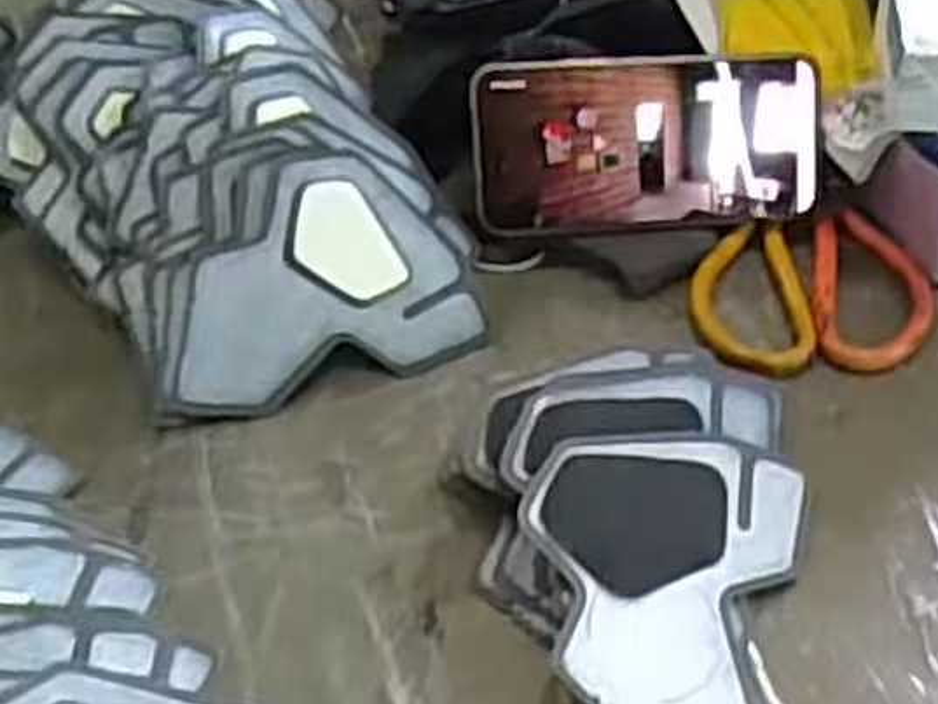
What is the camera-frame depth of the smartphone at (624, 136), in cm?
58.2
